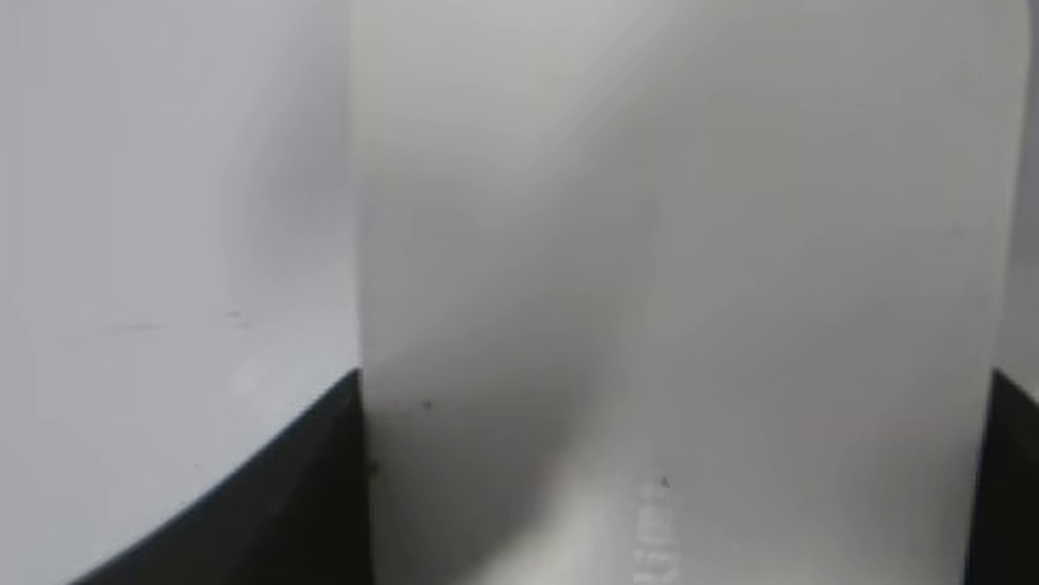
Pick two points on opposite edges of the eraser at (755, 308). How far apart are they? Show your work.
Physical span ≈ 6.1 cm
Opposite edges: (362, 308), (999, 308)
Apparent span = 999 − 362 = 637 px
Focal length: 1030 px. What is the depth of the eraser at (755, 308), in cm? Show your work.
Distance = focal length × physical span ÷ apparent span = 1030 × 6.1 ÷ 637 = 9.9 cm
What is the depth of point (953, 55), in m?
0.092
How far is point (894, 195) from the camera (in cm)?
9.5
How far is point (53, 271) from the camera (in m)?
0.137
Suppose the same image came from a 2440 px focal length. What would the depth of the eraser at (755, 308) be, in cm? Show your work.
Distance = focal length × physical span ÷ apparent span = 2440 × 6.1 ÷ 637 = 23.4 cm
